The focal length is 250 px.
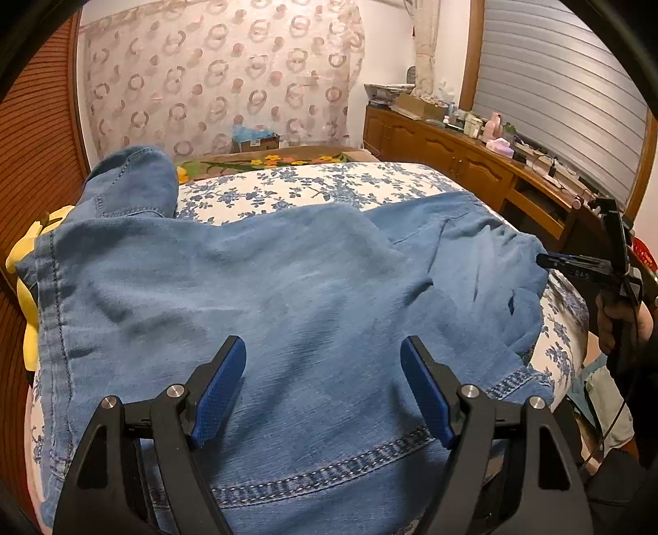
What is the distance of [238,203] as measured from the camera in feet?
1.020

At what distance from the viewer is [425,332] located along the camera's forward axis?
15.1 cm

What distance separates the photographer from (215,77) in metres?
1.303

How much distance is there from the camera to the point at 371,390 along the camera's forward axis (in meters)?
0.121

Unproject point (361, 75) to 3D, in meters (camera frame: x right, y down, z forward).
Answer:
(0.317, -1.719, 1.644)

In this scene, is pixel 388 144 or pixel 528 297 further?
pixel 388 144

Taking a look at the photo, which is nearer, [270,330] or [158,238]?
[270,330]

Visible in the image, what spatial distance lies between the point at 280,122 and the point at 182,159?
32.40 inches

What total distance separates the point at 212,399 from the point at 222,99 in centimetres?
206.4

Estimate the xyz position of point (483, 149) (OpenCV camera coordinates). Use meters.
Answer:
(0.911, -0.733, 1.110)

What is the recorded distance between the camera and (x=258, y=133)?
5.458 ft

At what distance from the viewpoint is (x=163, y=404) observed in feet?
0.206

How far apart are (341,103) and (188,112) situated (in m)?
1.229

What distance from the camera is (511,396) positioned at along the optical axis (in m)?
0.109

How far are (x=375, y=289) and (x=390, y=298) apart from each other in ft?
0.044

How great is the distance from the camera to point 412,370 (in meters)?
0.099

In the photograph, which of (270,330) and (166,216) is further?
(166,216)

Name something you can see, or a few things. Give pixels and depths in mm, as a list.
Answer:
- pants (287,296): 163 mm
